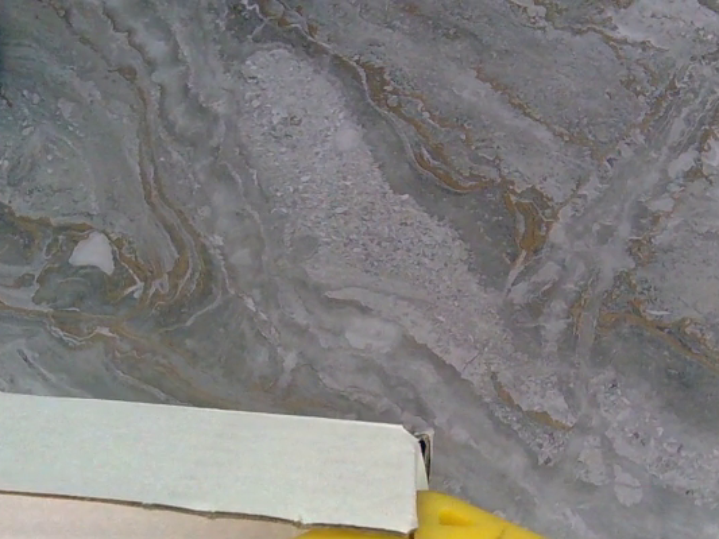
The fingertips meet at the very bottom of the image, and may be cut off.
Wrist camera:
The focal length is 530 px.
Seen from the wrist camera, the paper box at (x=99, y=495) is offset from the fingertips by 0.046 m left.
